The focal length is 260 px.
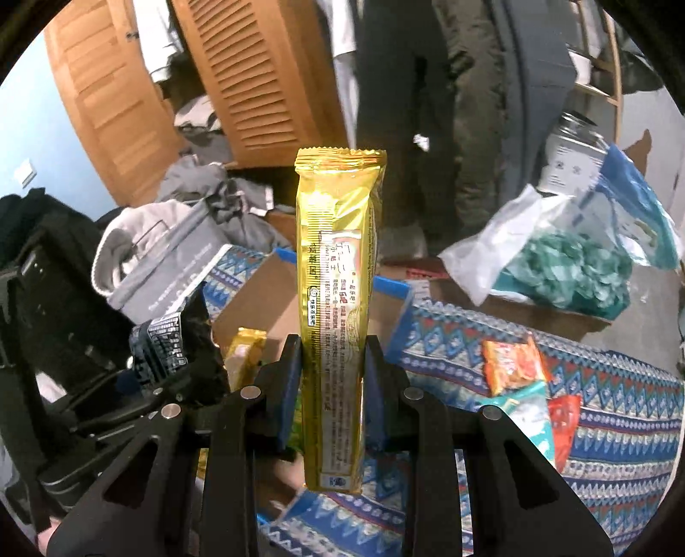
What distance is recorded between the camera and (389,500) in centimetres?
21.9

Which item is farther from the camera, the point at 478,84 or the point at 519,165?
the point at 519,165

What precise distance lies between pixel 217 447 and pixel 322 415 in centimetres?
6.9

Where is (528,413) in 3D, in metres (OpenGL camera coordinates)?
(0.232, -0.160, -0.216)

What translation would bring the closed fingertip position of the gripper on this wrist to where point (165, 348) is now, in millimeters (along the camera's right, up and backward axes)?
(-108, -9, -13)

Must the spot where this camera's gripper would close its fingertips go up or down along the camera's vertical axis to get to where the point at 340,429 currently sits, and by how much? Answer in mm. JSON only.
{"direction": "down", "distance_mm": 37}

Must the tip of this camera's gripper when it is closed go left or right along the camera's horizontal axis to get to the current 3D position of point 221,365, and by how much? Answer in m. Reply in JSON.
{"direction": "left", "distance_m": 0.075}

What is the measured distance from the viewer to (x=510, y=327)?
1.040ft

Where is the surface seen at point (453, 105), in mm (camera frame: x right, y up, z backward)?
(222, 315, -371)

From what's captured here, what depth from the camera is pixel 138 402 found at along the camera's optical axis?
97 mm

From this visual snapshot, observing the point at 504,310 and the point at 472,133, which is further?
the point at 504,310

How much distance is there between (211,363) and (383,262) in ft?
2.40

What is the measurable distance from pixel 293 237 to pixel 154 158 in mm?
734

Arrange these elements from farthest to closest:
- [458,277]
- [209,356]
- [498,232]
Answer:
[458,277], [498,232], [209,356]

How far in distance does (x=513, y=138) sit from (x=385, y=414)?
488 millimetres

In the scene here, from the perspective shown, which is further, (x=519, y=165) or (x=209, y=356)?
(x=519, y=165)

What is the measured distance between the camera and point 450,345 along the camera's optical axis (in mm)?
332

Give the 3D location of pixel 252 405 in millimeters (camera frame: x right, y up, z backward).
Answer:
(-24, -39, -71)

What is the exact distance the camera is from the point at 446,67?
12.98 inches

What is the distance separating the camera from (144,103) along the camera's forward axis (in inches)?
28.20

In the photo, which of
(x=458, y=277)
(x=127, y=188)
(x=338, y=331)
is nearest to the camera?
(x=338, y=331)

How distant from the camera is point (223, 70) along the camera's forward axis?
1.795 feet

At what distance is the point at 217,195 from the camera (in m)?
0.84

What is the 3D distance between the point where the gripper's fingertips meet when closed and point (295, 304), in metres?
0.35

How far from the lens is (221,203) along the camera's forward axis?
871 mm

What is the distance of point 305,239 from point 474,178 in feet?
1.38

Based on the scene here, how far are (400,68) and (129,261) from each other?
74.4 cm
